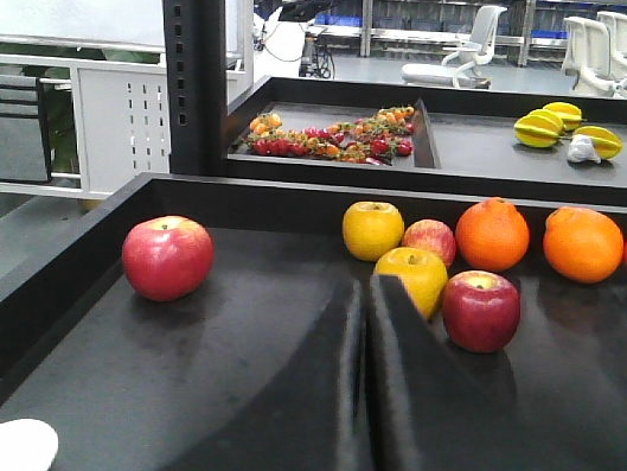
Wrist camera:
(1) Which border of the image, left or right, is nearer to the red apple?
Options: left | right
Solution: right
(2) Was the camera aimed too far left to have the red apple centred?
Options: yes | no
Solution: yes
